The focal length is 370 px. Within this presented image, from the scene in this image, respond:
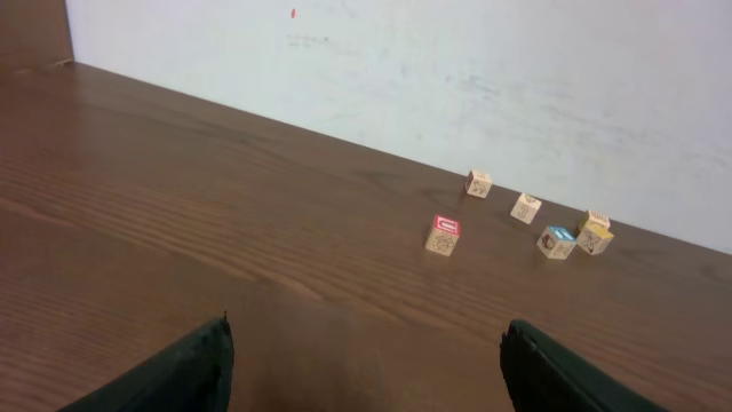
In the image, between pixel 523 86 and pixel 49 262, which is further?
pixel 523 86

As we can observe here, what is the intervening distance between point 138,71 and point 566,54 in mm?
653

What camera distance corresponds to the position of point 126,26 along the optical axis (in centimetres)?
56.6

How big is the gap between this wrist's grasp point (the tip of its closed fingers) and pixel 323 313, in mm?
221

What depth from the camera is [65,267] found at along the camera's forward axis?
0.914 feet

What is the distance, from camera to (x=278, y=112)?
23.74 inches

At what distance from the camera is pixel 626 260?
514mm

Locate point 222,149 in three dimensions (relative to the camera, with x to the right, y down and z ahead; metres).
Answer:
(-0.192, -0.074, 0.485)

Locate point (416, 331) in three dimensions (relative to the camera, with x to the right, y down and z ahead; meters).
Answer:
(0.041, 0.106, 0.315)

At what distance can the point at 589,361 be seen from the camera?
337 millimetres

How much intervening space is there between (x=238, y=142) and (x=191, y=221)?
0.19 meters

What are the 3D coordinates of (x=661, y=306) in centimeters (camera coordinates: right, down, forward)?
(35.2, 12.0, 44.2)

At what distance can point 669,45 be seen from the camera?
19.28 inches

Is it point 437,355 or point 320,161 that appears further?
point 320,161

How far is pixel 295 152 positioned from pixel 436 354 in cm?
34.2

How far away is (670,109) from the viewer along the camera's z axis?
527 mm

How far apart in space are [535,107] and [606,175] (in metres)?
0.17

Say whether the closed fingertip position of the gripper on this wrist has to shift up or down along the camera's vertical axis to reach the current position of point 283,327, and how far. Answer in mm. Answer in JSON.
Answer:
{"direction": "down", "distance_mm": 60}

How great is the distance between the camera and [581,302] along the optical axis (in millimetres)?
407

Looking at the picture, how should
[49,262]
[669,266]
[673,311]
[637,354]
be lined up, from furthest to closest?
[669,266]
[673,311]
[637,354]
[49,262]

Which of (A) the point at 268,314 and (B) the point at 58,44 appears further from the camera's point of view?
(B) the point at 58,44

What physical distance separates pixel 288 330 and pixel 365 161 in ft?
1.07

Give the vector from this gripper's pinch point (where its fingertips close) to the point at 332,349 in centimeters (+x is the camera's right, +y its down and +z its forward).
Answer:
(-2.7, 7.4, 18.4)

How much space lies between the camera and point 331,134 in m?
0.61

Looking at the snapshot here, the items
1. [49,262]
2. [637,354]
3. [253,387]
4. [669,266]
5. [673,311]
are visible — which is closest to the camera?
[253,387]

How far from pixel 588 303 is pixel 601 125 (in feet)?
0.94

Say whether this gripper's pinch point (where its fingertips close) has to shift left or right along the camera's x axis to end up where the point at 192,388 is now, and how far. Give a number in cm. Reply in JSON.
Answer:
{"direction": "left", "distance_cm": 3.5}
